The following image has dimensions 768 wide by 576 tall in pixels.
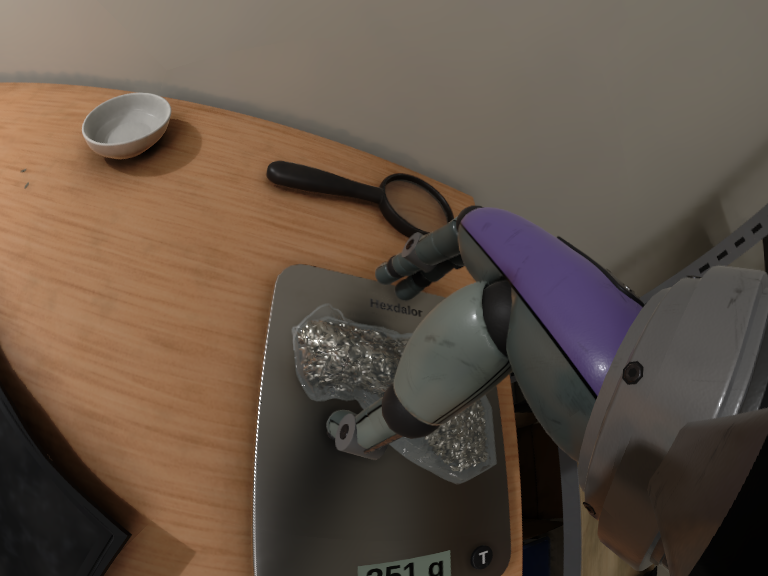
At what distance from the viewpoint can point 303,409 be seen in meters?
0.161

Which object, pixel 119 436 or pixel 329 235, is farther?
pixel 329 235

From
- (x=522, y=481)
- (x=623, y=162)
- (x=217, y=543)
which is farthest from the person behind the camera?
(x=522, y=481)

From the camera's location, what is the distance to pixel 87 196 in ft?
0.547

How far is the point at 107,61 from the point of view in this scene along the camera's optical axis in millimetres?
205

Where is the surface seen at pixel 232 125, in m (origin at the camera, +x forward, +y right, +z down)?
(0.269, -0.152, -0.163)

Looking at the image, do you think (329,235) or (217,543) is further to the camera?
(329,235)

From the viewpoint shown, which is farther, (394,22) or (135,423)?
(394,22)

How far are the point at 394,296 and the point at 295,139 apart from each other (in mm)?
198

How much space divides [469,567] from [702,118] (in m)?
0.570

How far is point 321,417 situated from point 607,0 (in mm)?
433

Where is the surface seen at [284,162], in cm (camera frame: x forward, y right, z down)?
(24.8, -8.4, -10.6)

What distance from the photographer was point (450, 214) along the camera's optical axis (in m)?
0.321

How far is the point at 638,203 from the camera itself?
39.1cm

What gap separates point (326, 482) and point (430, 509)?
66mm

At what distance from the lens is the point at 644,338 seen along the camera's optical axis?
4.1 centimetres

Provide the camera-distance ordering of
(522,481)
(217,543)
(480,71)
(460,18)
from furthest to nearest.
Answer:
(522,481), (480,71), (460,18), (217,543)

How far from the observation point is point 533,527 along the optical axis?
65.9 cm

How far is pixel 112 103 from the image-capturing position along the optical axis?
18.4 centimetres

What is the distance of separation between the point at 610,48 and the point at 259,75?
1.226ft

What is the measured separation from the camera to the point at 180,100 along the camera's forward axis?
0.840 ft

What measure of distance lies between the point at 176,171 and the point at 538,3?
36.0 cm

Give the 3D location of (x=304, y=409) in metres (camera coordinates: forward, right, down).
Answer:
(0.161, -0.043, 0.065)
